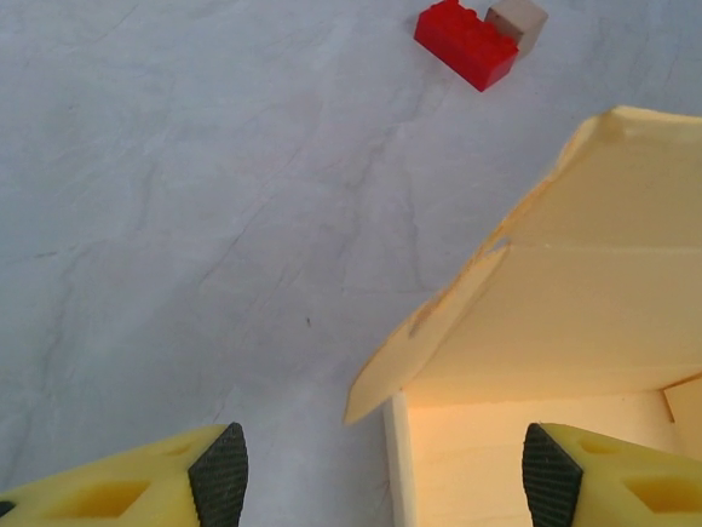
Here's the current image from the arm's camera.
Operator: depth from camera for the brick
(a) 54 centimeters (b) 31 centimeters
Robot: (b) 31 centimeters
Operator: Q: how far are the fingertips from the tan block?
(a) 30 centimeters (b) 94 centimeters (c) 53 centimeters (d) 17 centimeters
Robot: (a) 30 centimeters
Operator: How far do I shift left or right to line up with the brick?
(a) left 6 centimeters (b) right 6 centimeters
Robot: (b) right 6 centimeters
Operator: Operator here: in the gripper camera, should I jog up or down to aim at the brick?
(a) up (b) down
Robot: (a) up
